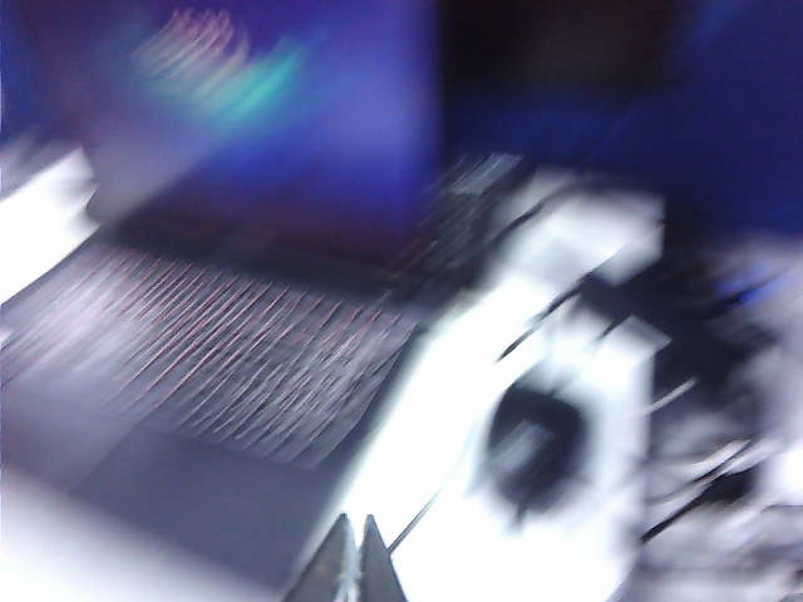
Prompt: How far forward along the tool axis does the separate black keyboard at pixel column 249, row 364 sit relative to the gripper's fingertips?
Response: 26.7 cm.

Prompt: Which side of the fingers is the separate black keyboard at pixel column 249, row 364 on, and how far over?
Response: 11.4 cm to the left.

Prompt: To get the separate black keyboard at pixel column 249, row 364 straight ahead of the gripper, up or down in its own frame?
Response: Down.

